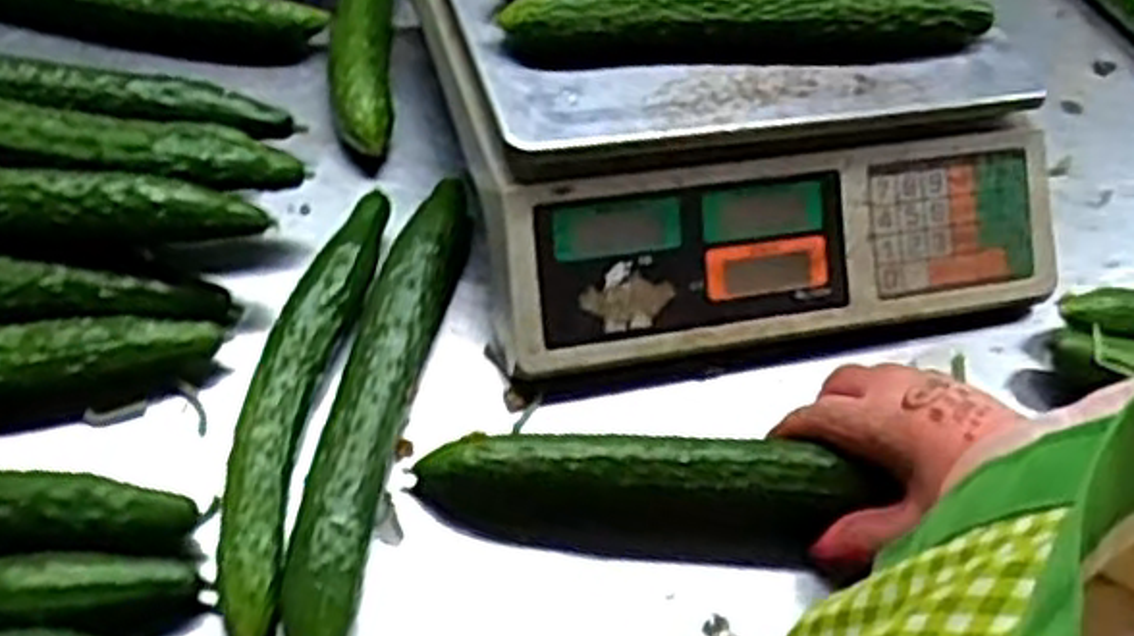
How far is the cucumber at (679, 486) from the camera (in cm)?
54.9
